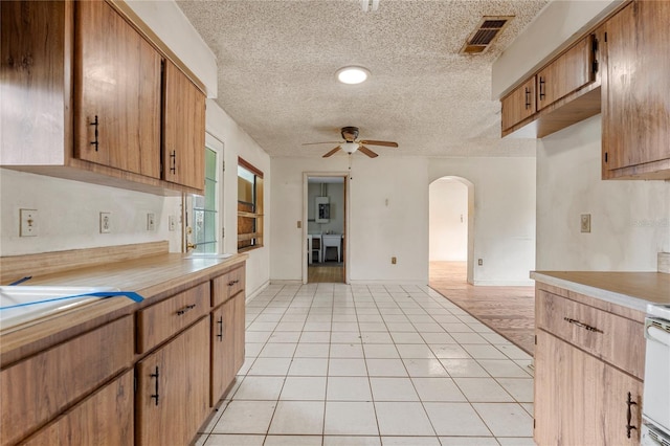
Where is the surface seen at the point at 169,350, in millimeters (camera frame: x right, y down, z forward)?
(-666, 510, 1267)

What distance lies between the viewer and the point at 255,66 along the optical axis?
248 centimetres

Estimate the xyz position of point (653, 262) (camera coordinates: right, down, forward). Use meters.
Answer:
(1.65, 0.20, 1.63)

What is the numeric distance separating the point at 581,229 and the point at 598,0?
1.32m

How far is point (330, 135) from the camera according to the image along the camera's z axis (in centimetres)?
436

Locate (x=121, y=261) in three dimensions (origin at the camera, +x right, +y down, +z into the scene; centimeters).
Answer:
(-120, 21, 177)

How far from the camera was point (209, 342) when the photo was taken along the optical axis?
167 cm

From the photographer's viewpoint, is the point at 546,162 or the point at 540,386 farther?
the point at 546,162

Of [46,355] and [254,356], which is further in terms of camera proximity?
[254,356]

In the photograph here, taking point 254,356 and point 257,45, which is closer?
point 257,45

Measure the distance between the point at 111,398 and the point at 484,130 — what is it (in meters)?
4.45

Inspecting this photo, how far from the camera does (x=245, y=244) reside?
4.65 m

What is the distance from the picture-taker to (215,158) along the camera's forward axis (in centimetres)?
336

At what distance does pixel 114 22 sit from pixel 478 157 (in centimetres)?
556

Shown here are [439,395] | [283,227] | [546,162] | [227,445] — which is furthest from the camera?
[283,227]

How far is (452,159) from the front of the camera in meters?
5.72

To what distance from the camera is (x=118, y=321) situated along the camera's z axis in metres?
0.98

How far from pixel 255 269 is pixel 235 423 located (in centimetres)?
314

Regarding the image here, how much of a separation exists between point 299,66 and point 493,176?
4.51m

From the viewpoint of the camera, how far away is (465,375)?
7.58ft

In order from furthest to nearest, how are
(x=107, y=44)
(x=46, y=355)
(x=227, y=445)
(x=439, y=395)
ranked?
(x=439, y=395) > (x=227, y=445) > (x=107, y=44) > (x=46, y=355)

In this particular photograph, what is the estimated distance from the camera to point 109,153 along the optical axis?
1.32 m

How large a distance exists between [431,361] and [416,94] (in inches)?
93.5
